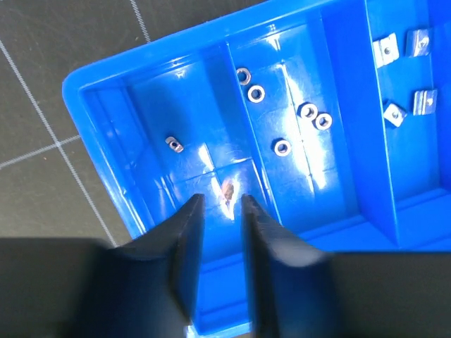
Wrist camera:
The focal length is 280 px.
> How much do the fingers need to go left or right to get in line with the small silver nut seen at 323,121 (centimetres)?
Right: 8.4 centimetres
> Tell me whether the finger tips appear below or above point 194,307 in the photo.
Above
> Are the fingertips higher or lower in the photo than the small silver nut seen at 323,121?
Lower
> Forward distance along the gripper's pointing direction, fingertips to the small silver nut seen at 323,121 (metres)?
About 0.100 metres
